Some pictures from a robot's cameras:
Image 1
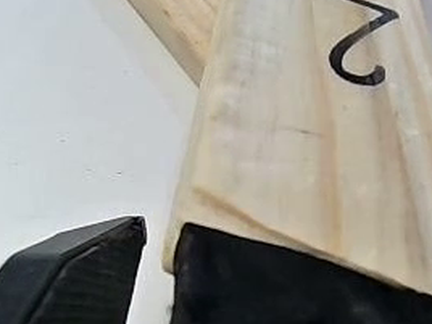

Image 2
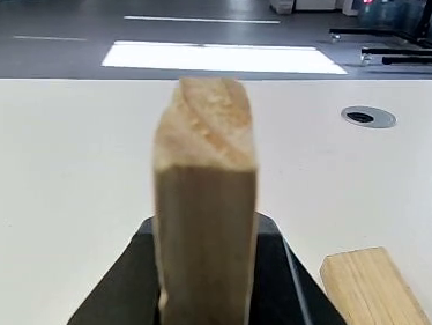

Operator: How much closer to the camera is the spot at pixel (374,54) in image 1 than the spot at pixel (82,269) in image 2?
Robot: 11.1 cm
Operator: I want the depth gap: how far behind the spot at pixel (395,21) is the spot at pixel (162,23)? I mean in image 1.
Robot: 4.1 cm
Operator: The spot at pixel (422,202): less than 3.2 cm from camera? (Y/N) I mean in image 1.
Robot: N
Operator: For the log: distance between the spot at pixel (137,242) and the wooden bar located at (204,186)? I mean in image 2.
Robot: 2.6 cm
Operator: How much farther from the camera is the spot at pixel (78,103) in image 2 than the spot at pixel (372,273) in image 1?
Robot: 32.9 cm
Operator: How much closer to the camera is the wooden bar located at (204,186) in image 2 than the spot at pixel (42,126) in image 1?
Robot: 7.7 cm
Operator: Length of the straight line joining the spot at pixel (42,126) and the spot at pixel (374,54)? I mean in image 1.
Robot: 8.7 cm
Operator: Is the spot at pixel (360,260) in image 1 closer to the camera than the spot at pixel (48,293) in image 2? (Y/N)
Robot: Y
